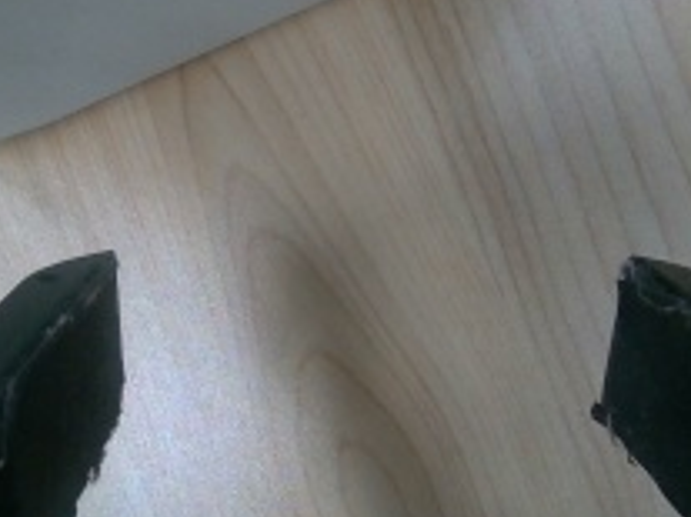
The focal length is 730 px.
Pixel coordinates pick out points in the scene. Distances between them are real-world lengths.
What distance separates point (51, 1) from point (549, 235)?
111 mm

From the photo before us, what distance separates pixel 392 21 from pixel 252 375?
3.38 inches

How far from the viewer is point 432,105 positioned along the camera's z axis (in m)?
0.165

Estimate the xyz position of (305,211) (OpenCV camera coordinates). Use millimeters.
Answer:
(-9, -10, 164)

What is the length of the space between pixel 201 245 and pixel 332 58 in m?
0.052

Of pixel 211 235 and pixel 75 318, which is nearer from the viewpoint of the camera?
pixel 75 318

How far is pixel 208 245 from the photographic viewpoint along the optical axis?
0.163 metres

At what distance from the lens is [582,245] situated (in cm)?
16.4

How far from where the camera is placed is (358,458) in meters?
0.162

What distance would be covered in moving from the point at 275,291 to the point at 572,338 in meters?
0.066

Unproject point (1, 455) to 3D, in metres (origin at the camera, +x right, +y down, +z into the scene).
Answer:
(-0.032, 0.018, 0.064)

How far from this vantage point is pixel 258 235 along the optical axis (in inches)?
6.44

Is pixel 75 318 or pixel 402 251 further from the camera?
pixel 402 251

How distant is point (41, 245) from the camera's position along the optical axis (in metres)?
0.163

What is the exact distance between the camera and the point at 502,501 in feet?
0.531

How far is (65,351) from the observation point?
3.10 inches

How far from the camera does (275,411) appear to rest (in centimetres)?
16.2

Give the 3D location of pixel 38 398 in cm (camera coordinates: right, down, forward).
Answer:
(-3.1, 1.4, 7.1)

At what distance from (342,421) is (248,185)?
0.188ft

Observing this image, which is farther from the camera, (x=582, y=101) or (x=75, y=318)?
(x=582, y=101)

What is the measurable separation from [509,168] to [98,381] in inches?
4.20
